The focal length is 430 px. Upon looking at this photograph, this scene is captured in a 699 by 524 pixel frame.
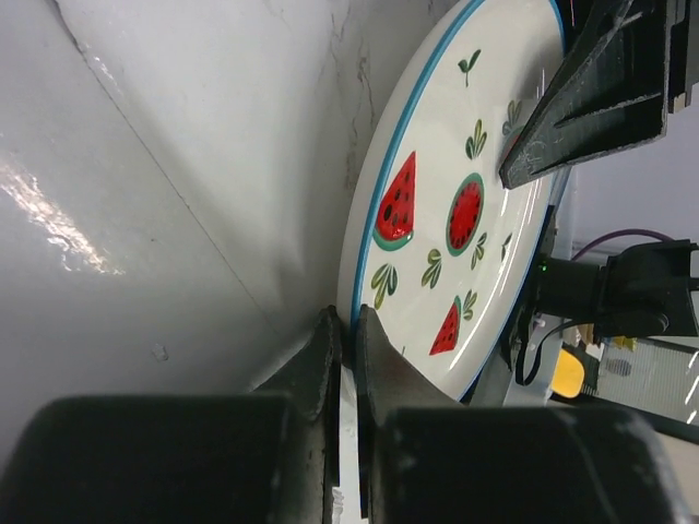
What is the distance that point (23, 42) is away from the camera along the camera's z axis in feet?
0.223

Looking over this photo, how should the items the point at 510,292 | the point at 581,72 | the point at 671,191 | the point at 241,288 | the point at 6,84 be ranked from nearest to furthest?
the point at 6,84 < the point at 241,288 < the point at 581,72 < the point at 510,292 < the point at 671,191

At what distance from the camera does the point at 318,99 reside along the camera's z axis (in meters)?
0.131

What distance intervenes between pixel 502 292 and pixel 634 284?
0.176 meters

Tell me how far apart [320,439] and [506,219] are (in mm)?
249

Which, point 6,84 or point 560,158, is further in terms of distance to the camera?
point 560,158

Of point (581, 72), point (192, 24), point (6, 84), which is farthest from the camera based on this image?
point (581, 72)

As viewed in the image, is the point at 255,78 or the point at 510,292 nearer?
the point at 255,78

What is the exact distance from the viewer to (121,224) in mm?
86

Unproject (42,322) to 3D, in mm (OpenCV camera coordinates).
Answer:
(-57, 11, 77)

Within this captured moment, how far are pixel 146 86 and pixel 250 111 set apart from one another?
0.028 metres

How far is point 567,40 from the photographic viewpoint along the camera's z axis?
23.4cm

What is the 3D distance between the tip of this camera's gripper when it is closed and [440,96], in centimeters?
8.9

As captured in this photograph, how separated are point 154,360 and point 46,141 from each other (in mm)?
51

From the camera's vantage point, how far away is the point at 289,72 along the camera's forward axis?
11.9 cm

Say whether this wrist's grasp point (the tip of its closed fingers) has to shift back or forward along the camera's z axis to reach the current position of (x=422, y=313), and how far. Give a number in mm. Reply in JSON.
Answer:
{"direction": "forward", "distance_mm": 59}

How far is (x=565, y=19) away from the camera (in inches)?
8.95

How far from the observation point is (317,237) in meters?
0.142

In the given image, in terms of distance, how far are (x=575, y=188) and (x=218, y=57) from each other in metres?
0.709

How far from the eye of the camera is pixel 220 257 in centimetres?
10.9

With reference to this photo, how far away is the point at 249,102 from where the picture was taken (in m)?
0.109

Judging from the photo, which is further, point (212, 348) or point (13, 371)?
point (212, 348)

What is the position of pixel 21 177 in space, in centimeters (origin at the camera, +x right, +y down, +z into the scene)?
(-5.6, -1.4, 7.1)

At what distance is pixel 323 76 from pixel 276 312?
7.4 cm

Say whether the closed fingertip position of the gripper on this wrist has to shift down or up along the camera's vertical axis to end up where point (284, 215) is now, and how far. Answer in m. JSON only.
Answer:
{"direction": "up", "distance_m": 0.033}

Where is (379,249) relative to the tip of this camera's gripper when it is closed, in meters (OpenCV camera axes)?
(0.010, -0.024, 0.006)

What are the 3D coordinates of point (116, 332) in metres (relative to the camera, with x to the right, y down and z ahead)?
(-0.050, 0.014, 0.089)
